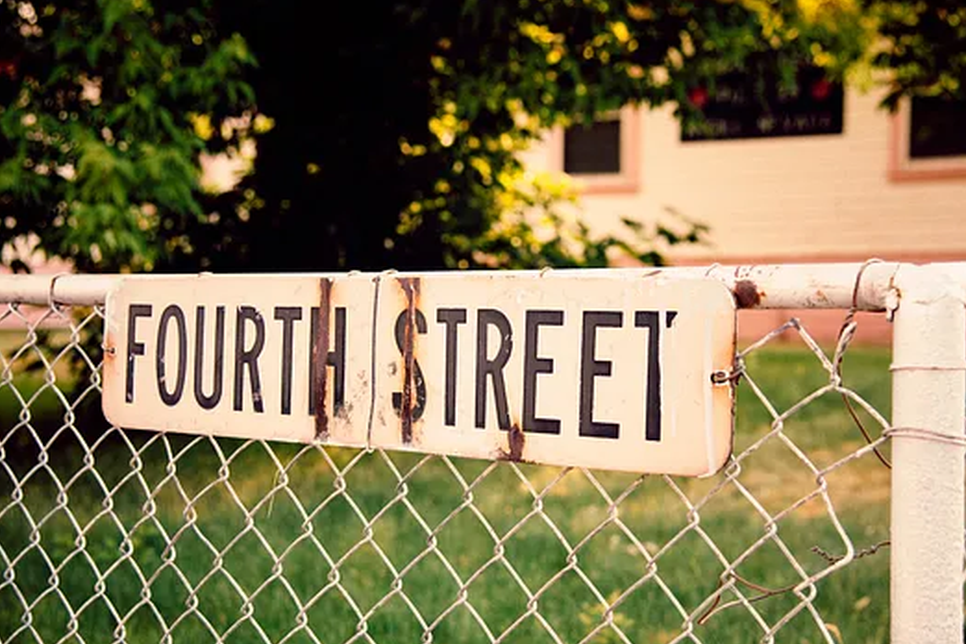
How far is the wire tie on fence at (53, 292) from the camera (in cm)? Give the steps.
Opposite edges: (59, 274), (56, 308)
True size: about 5.9 cm
Size in pixels = sqrt((59 - 56)^2 + (308 - 274)^2) = 34 px
Focal length: about 1180 px
Depth = focal length * true size / size in pixels = 1180 * 5.9 / 34 = 204.8 cm
